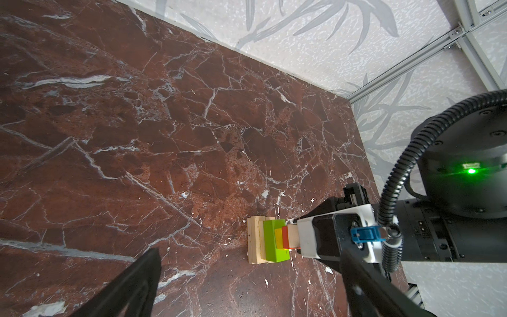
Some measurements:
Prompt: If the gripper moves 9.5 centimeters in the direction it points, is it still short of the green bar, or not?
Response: yep

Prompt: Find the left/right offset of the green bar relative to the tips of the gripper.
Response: right: 4.0 centimeters

